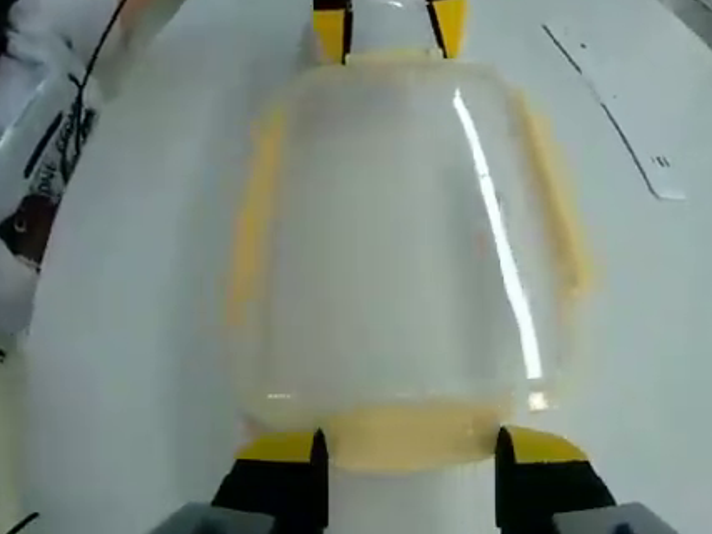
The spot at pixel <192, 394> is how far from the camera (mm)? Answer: approximately 187 mm
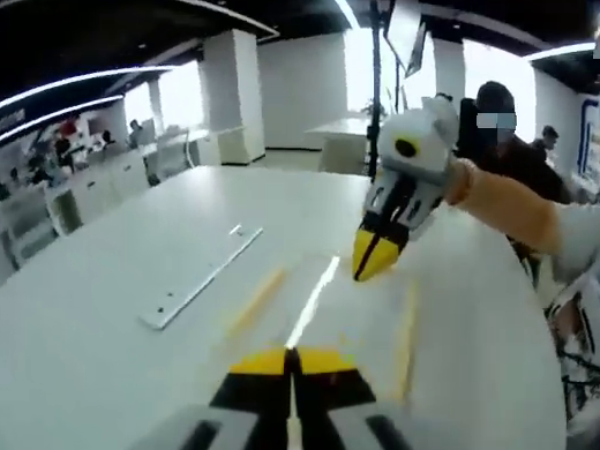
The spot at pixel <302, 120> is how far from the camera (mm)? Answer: approximately 4612 mm
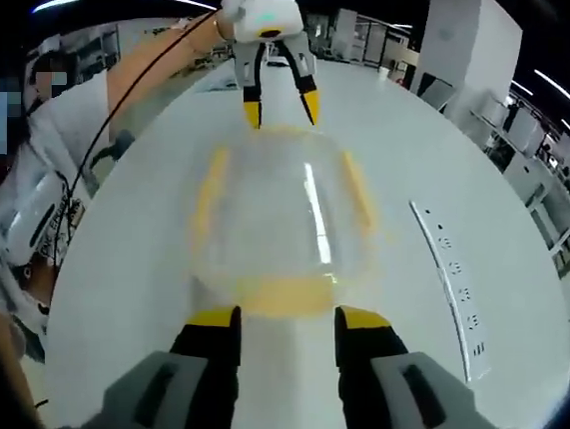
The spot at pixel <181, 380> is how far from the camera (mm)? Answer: approximately 46 mm
